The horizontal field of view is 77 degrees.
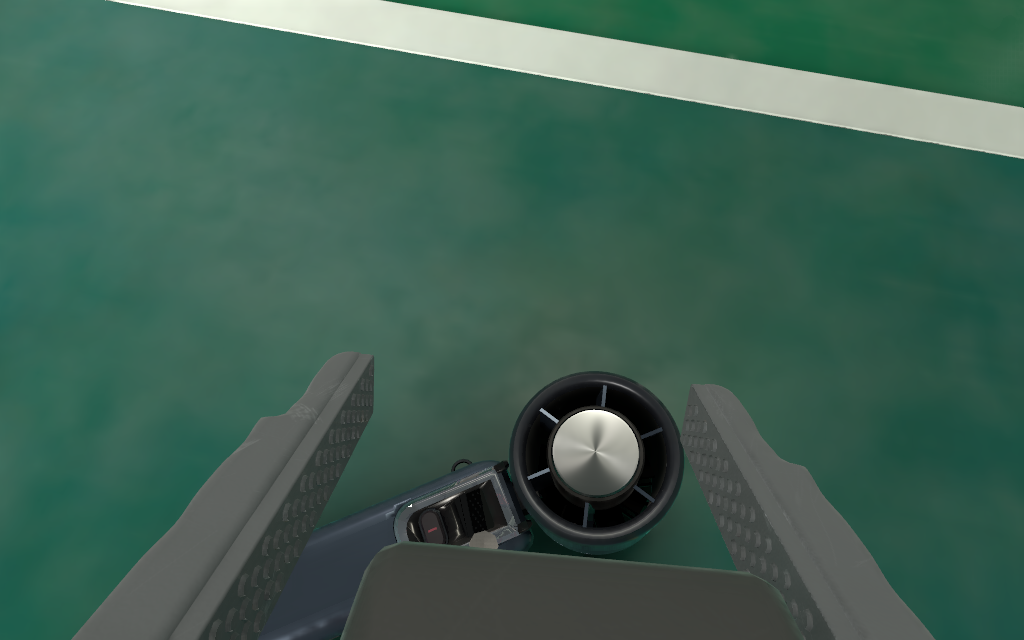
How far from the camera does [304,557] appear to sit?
0.743ft

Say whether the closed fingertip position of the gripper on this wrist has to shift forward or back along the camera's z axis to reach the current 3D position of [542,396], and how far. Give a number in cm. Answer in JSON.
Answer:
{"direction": "forward", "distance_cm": 5.3}

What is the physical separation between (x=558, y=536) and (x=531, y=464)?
3.9cm

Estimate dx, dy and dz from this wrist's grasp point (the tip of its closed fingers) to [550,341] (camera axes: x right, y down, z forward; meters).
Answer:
(0.013, -0.010, 0.131)

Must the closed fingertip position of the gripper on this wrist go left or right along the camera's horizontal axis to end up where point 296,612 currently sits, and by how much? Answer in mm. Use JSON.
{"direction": "left", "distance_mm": 78}

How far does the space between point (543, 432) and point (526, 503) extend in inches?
1.66

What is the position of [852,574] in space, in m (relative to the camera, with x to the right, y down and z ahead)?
(0.052, 0.039, 0.098)

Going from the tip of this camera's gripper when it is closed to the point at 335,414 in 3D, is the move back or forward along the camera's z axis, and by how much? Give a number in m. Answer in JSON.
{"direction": "back", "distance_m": 0.035}

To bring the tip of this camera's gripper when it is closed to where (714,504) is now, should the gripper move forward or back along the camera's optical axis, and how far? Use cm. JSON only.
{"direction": "back", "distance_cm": 3.1}

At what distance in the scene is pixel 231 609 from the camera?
8.6 cm

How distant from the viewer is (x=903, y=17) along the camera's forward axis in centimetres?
40.6

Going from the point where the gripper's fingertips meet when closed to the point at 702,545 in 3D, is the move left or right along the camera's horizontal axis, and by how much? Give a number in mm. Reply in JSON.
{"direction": "right", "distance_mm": 73}

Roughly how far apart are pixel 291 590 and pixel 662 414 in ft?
0.465

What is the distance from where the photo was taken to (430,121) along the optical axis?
35.5 cm

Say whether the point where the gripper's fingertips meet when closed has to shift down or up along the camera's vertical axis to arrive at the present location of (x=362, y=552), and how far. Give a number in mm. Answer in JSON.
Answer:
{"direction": "down", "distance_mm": 61}

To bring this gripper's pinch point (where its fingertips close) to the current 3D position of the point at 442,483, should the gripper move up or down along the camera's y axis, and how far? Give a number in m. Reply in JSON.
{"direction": "down", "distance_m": 0.039}

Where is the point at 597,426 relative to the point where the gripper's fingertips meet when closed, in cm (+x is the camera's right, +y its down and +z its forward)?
(2.4, 1.5, 4.6)

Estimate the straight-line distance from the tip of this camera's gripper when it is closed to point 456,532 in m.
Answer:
0.081

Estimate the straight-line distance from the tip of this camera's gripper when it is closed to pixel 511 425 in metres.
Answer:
0.116

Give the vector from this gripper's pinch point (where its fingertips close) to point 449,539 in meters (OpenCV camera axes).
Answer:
(-0.026, 0.056, 0.055)
